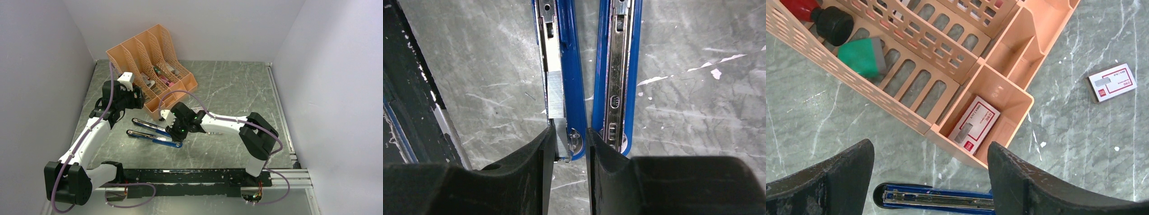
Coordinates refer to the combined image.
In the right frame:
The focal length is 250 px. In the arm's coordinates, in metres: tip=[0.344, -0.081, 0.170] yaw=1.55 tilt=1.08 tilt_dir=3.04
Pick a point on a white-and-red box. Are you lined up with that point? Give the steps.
White-and-red box: at (975, 123)
Spot straight below the gripper: (915, 154)
Error right in the picture ≈ 0.071 m
Error up in the picture ≈ 0.038 m
Picture right, in the arm's axes = (cos(yaw), sin(yaw)) = (cos(1.55), sin(1.55)) = (0.021, 1.000)
Picture up, in the arm's axes = (-sin(yaw), cos(yaw)) = (-1.000, 0.021)
Move = error right × picture right + error up × picture up = 0.071 × (0.021, 1.000) + 0.038 × (-1.000, 0.021) = (-0.037, 0.072) m
Goal = tip + move = (0.344, -0.081) + (-0.037, 0.072) = (0.307, -0.009) m
Length of the move = √((-0.037)² + 0.072²) = 0.081 m
Lined up (within 0.02 m)? 0.081 ≥ 0.02, so no
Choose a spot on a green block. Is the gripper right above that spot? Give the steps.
Green block: at (863, 56)
Spot straight below the gripper: (915, 154)
Error right in the picture ≈ -0.065 m
Error up in the picture ≈ 0.110 m
Picture right, in the arm's axes = (cos(yaw), sin(yaw)) = (cos(1.55), sin(1.55)) = (0.021, 1.000)
Picture up, in the arm's axes = (-sin(yaw), cos(yaw)) = (-1.000, 0.021)
Move = error right × picture right + error up × picture up = -0.065 × (0.021, 1.000) + 0.110 × (-1.000, 0.021) = (-0.111, -0.063) m
Goal = tip + move = (0.344, -0.081) + (-0.111, -0.063) = (0.233, -0.144) m
Length of the move = √((-0.111)² + (-0.063)²) = 0.128 m
Lined up (within 0.02 m)? 0.128 ≥ 0.02, so no
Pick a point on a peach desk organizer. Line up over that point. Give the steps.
Peach desk organizer: at (1019, 27)
Spot straight below the gripper: (915, 154)
Error right in the picture ≈ 0.112 m
Error up in the picture ≈ 0.145 m
Picture right, in the arm's axes = (cos(yaw), sin(yaw)) = (cos(1.55), sin(1.55)) = (0.021, 1.000)
Picture up, in the arm's axes = (-sin(yaw), cos(yaw)) = (-1.000, 0.021)
Move = error right × picture right + error up × picture up = 0.112 × (0.021, 1.000) + 0.145 × (-1.000, 0.021) = (-0.143, 0.115) m
Goal = tip + move = (0.344, -0.081) + (-0.143, 0.115) = (0.201, 0.034) m
Length of the move = √((-0.143)² + 0.115²) = 0.184 m
Lined up before the move (within 0.02 m)? 0.184 ≥ 0.02, so no
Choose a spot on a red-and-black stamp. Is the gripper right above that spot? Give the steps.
Red-and-black stamp: at (817, 13)
Spot straight below the gripper: (915, 154)
Error right in the picture ≈ -0.118 m
Error up in the picture ≈ 0.153 m
Picture right, in the arm's axes = (cos(yaw), sin(yaw)) = (cos(1.55), sin(1.55)) = (0.021, 1.000)
Picture up, in the arm's axes = (-sin(yaw), cos(yaw)) = (-1.000, 0.021)
Move = error right × picture right + error up × picture up = -0.118 × (0.021, 1.000) + 0.153 × (-1.000, 0.021) = (-0.155, -0.115) m
Goal = tip + move = (0.344, -0.081) + (-0.155, -0.115) = (0.189, -0.196) m
Length of the move = √((-0.155)² + (-0.115)²) = 0.193 m
Lined up (within 0.02 m)? 0.193 ≥ 0.02, so no
